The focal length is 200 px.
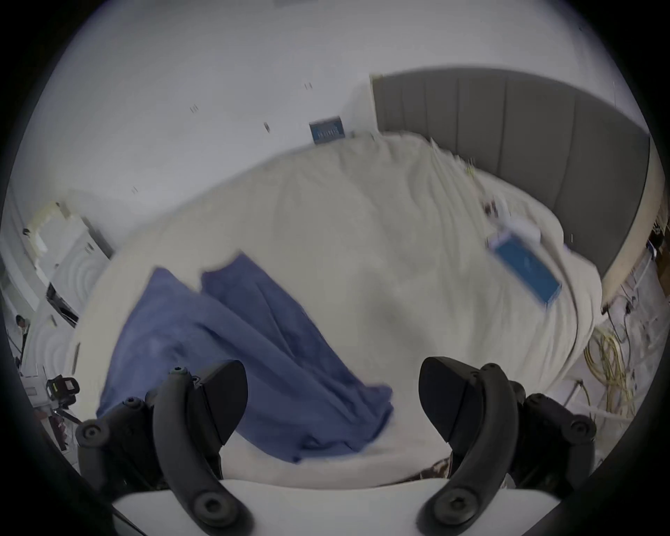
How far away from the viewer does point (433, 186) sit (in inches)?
14.85

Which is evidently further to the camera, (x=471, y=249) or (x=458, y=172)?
(x=458, y=172)

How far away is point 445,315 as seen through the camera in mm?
222

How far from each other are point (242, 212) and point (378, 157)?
435 mm

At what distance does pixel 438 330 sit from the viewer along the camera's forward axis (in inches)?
8.37

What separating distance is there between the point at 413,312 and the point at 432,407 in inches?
6.87

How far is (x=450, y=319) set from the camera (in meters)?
0.217

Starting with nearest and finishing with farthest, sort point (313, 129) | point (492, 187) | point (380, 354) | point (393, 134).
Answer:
point (380, 354) → point (492, 187) → point (393, 134) → point (313, 129)

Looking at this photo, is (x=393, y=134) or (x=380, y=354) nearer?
(x=380, y=354)

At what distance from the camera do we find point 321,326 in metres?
0.253

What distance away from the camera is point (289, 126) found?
0.879m

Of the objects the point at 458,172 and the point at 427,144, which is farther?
the point at 427,144

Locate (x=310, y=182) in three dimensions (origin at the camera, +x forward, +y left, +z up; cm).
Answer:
(52.2, 7.1, 24.3)

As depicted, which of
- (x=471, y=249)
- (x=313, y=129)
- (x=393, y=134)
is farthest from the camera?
(x=313, y=129)

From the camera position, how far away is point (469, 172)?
14.72 inches

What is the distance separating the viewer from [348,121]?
92.3 cm

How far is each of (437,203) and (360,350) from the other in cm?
30.7

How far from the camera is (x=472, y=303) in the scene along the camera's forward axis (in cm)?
21.9

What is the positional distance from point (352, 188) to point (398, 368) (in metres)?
0.386

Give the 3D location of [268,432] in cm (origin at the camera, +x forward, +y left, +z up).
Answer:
(16.3, 7.5, -18.4)

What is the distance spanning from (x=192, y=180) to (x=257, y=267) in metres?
1.052

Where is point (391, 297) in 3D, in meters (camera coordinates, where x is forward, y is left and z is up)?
(0.258, -0.075, -0.038)

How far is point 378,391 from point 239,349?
0.176m
